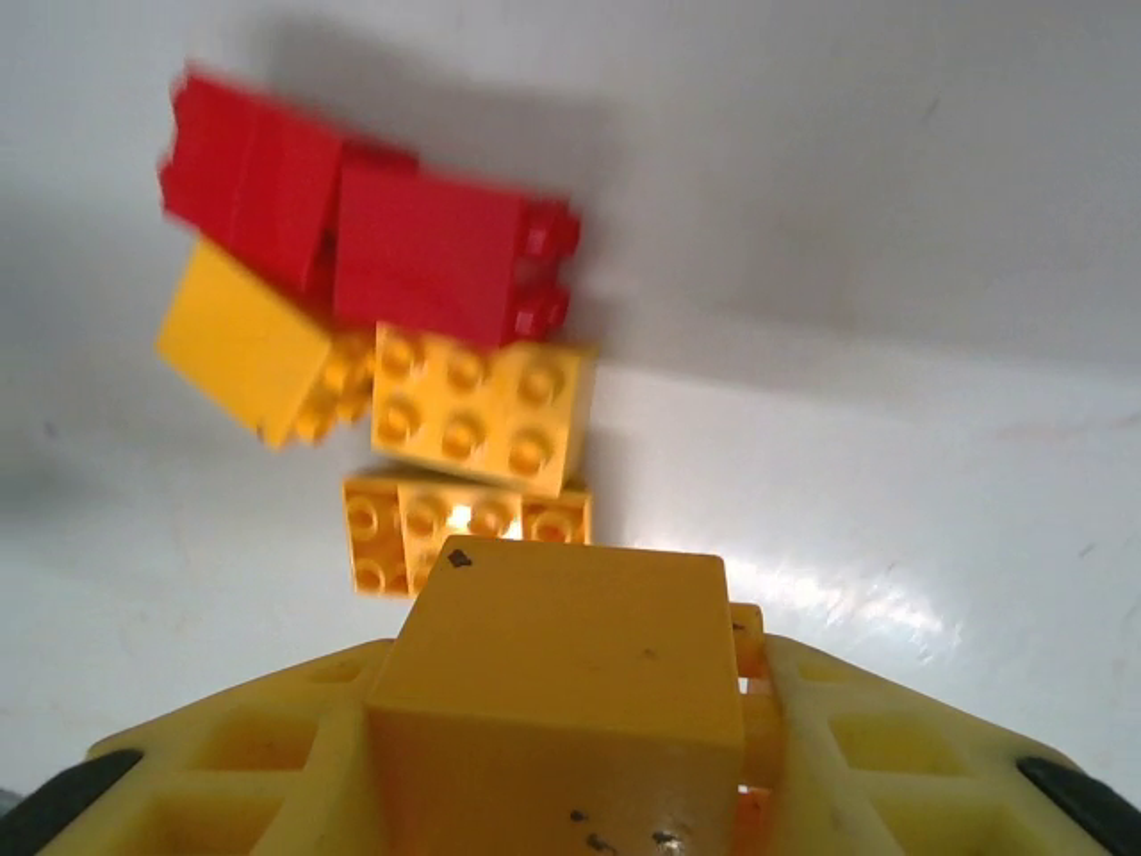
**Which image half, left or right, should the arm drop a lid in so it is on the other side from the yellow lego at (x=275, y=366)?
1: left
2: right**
2

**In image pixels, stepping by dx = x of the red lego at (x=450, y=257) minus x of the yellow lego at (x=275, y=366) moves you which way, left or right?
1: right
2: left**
1

